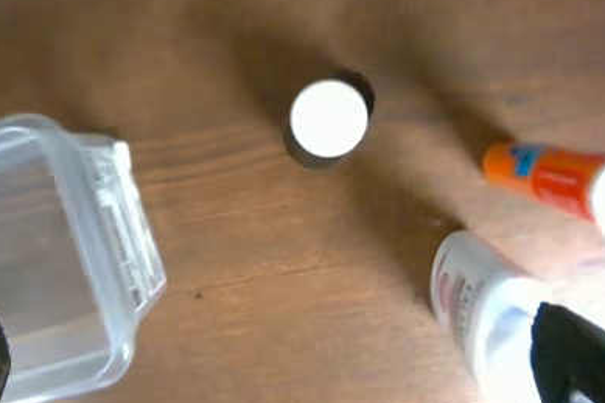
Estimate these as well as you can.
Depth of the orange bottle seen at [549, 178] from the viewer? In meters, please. That's 0.21 m.
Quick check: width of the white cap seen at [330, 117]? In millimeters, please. I'd put it at 30 mm.
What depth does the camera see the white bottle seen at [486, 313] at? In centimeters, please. Estimated at 21 cm.
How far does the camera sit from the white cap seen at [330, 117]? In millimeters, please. I'd estimate 197 mm.
